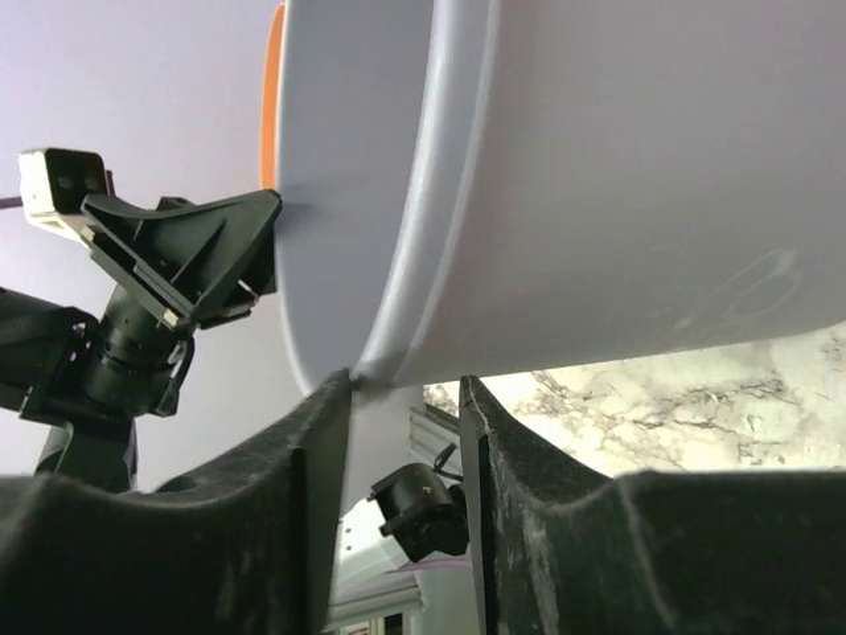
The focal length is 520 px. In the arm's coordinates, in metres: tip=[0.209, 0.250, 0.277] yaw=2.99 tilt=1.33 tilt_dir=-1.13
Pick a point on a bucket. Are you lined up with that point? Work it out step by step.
Bucket: pixel (524, 185)
Spot straight below the gripper: (406, 389)
Offset right in the picture ≈ 0.040 m
Offset up in the picture ≈ 0.048 m
Picture right, in the arm's axes = (cos(yaw), sin(yaw)) = (cos(2.99), sin(2.99)) = (-0.989, 0.151)
Picture up, in the arm's axes = (-sin(yaw), cos(yaw)) = (-0.151, -0.989)
Move = offset right · picture right + offset up · picture up = 0.040 · (-0.989, 0.151) + 0.048 · (-0.151, -0.989) = (-0.047, -0.041) m
New position = tip + move = (0.209, 0.250) + (-0.047, -0.041) = (0.162, 0.209) m
Length of the move = √((-0.047)² + (-0.041)²) = 0.062 m
Lined up (within 0.02 m)? 0.062 ≥ 0.02, so no
